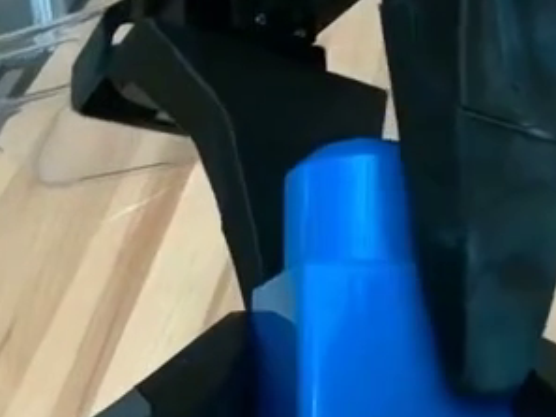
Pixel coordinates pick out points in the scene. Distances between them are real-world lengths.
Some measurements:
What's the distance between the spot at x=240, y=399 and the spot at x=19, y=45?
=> 0.254 metres
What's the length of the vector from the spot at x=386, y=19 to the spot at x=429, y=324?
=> 0.041 metres
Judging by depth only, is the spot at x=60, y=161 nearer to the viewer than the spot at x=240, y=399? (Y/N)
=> N
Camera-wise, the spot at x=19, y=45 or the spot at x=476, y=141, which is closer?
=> the spot at x=476, y=141
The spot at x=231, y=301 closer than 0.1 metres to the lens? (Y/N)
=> N
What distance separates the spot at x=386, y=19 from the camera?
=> 0.081 metres
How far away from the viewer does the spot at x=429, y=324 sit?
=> 0.079 metres
